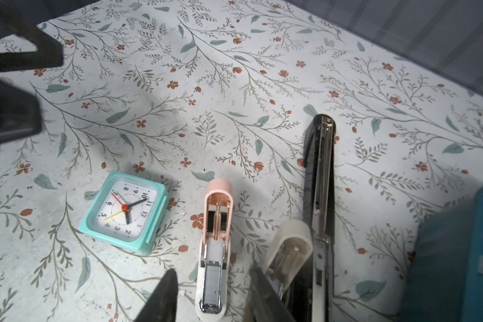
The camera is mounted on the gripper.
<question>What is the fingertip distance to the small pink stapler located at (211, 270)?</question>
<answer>Approx. 8.1 centimetres.</answer>
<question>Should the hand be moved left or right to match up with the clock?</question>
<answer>Left.</answer>
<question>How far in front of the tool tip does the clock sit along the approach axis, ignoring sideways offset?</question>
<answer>Approx. 8.1 centimetres.</answer>
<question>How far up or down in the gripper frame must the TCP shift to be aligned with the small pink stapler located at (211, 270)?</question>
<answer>Down 6.2 centimetres.</answer>
